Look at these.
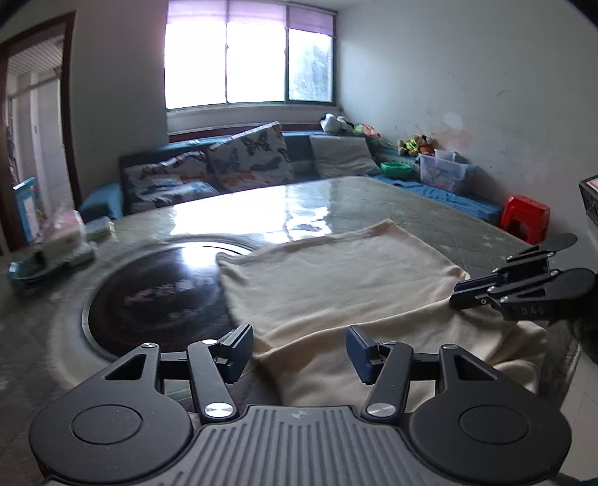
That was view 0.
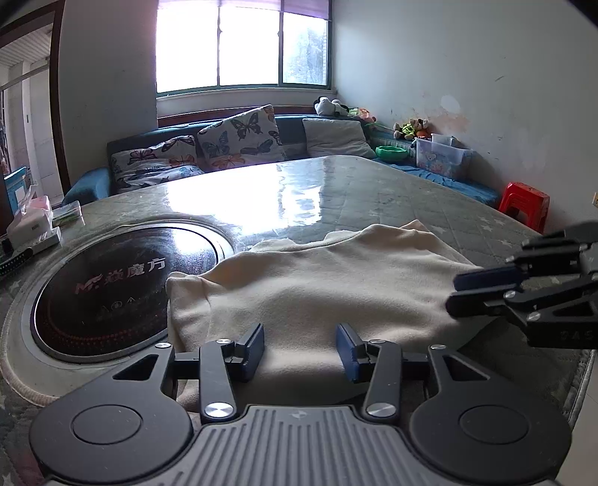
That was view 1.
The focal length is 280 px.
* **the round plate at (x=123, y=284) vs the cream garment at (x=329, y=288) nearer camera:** The cream garment
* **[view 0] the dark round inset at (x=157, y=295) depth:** 0.30 m
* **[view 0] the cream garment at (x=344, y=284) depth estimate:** 0.31 m
